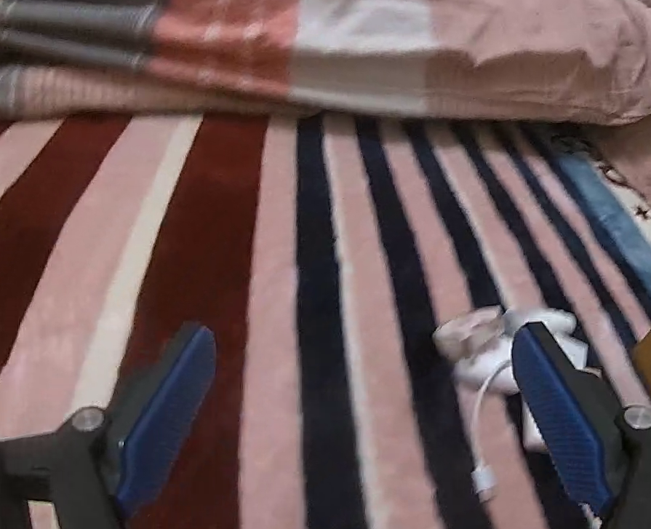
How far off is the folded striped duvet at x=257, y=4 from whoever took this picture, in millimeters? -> The camera is 429 millimeters from the folded striped duvet at x=257, y=4.
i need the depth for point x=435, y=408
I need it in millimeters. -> 264 millimeters from the camera.
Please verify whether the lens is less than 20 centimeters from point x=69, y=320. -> no
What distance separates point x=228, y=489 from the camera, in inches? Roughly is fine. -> I'd say 8 inches.
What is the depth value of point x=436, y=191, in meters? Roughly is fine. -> Estimated at 0.45 meters.
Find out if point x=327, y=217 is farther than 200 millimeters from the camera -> yes
